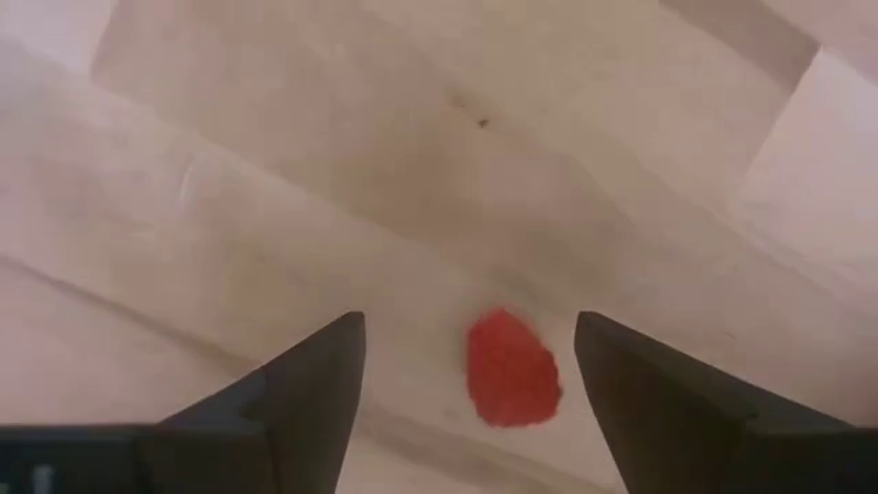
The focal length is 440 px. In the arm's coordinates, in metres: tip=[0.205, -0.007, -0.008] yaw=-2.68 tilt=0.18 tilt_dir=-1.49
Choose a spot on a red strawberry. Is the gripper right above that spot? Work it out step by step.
Red strawberry: at (511, 362)
Going straight down, the gripper lands at: (469, 306)
Offset right in the image ≈ 0.011 m
Offset up in the image ≈ -0.016 m
Image right, in the arm's axes = (cos(yaw), sin(yaw)) = (cos(-2.68), sin(-2.68)) = (-0.895, -0.445)
Image up, in the arm's axes = (-sin(yaw), cos(yaw)) = (0.445, -0.895)
Move = offset right × image right + offset up × image up = 0.011 × (-0.895, -0.445) + (-0.016) × (0.445, -0.895) = (-0.017, 0.009) m
Target = tip + move = (0.205, -0.007) + (-0.017, 0.009) = (0.188, 0.002) m
Length of the move = √((-0.017)² + 0.009²) = 0.019 m
Lined up (within 0.02 m)? 0.019 < 0.02, so yes
